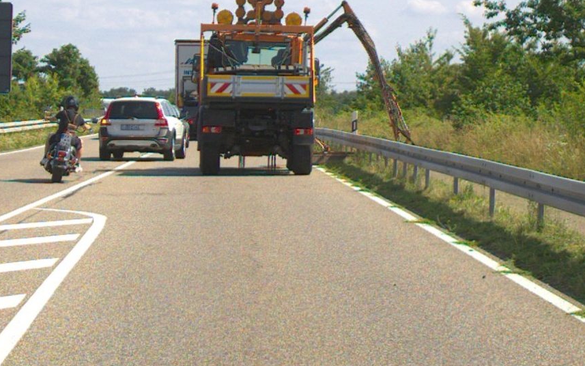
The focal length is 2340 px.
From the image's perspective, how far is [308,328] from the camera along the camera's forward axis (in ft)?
50.2

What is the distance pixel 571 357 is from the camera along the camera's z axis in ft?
45.3

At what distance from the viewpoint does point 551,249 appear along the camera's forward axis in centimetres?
2169

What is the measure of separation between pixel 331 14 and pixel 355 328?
3029cm

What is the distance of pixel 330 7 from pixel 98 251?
2656 centimetres

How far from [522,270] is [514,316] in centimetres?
407

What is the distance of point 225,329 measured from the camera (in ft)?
49.6

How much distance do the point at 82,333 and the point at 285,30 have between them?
33885mm

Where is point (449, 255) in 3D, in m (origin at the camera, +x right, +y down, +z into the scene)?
(1.48, 0.68, 22.16)

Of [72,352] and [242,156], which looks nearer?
[72,352]

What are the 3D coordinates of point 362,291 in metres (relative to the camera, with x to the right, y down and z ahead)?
(0.54, 0.83, 18.13)

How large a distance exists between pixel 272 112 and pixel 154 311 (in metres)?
29.8

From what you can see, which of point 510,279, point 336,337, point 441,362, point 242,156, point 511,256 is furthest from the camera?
point 242,156

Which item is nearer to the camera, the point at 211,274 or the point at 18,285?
the point at 18,285

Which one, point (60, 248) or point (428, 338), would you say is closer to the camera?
point (428, 338)

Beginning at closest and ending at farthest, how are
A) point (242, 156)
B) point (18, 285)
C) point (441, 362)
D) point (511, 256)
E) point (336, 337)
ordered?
point (441, 362) → point (336, 337) → point (18, 285) → point (511, 256) → point (242, 156)

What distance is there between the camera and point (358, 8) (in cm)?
5173

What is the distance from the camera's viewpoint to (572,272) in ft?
64.4

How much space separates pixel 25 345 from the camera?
14000 mm

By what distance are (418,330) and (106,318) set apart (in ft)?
7.02

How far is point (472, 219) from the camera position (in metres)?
27.7

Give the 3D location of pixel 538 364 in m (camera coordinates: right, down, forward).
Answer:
(1.40, 1.02, 13.46)

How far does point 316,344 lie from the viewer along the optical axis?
1434 centimetres
